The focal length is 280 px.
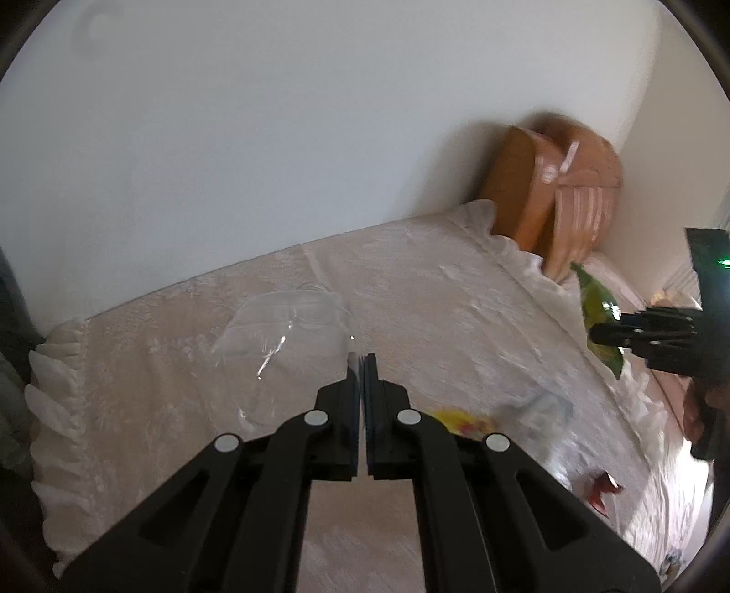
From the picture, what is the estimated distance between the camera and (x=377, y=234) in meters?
0.39

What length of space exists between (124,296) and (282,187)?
0.23 m

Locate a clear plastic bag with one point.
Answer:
(283, 332)

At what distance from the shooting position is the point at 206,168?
0.23 m

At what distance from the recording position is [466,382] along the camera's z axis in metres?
0.25

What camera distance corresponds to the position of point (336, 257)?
0.35 m

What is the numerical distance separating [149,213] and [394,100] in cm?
29.9

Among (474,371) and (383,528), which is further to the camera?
(474,371)

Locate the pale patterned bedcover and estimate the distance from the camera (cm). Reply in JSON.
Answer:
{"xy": [409, 292], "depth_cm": 32.3}

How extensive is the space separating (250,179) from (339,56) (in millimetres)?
162

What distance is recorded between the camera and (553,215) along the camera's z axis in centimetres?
44.8

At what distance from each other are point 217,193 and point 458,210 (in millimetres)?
388

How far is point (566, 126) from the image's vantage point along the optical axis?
14.65 inches

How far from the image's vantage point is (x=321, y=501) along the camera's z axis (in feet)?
0.55

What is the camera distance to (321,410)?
8.2cm

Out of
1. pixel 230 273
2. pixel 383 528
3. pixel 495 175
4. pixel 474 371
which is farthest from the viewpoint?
pixel 495 175

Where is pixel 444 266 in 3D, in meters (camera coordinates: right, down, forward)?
(0.113, -0.043, 0.367)

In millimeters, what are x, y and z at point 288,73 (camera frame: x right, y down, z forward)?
(-69, -215, 199)

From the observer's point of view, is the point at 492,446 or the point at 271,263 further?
the point at 271,263
